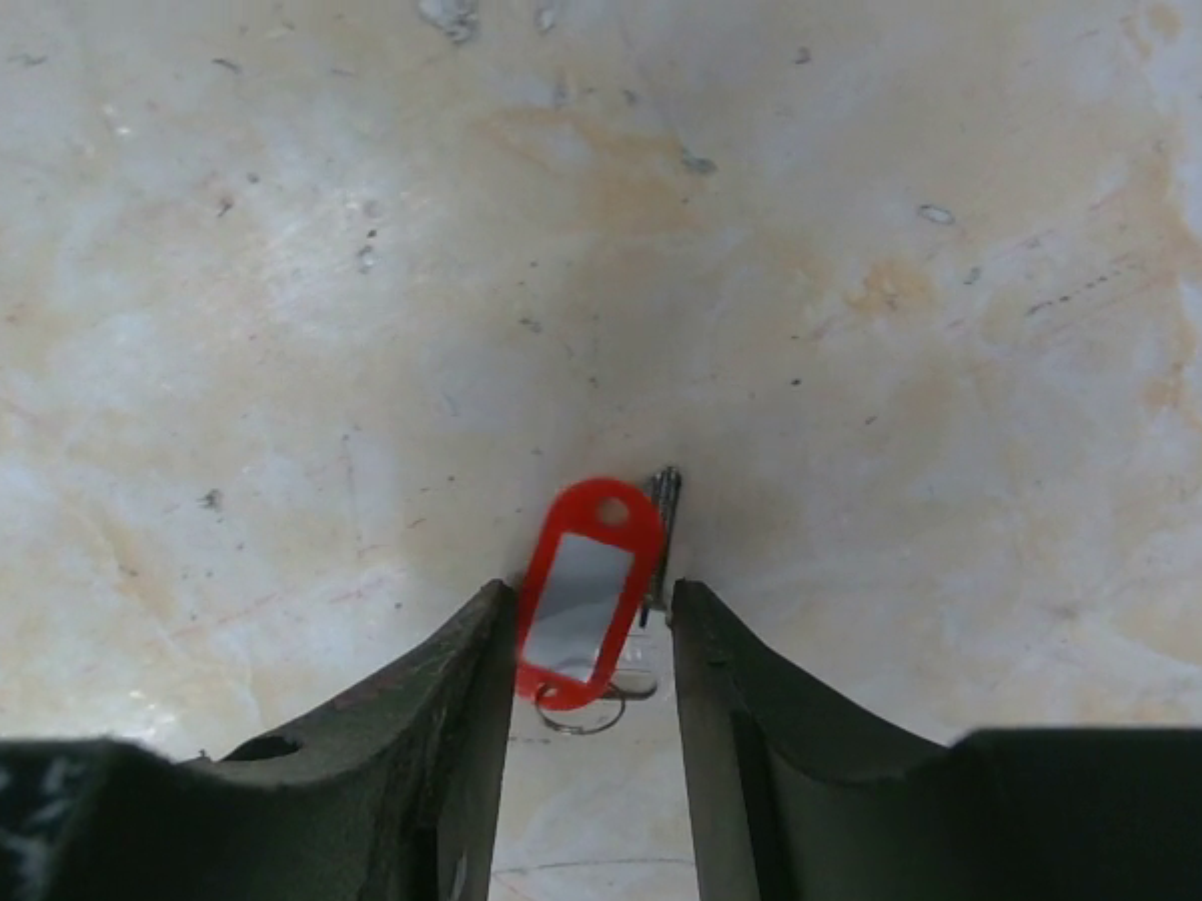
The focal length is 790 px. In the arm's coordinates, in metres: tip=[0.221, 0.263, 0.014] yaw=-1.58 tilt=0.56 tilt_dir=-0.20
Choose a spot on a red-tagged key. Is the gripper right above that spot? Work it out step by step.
Red-tagged key: pixel (593, 561)
Spot straight below the gripper: (599, 592)
Offset right in the image ≈ 0.000 m
Offset up in the image ≈ 0.007 m
Image right, in the arm's axes = (cos(yaw), sin(yaw)) = (cos(-1.58), sin(-1.58)) = (-0.009, -1.000)
Image up, in the arm's axes = (-sin(yaw), cos(yaw)) = (1.000, -0.009)
Move = offset right × image right + offset up × image up = 0.000 × (-0.009, -1.000) + 0.007 × (1.000, -0.009) = (0.007, 0.000) m
Goal = tip + move = (0.221, 0.263) + (0.007, 0.000) = (0.228, 0.263) m
Distance to move = √(0.007² + 0.000²) = 0.007 m
Lined up (within 0.02 m)? 0.007 < 0.02, so yes
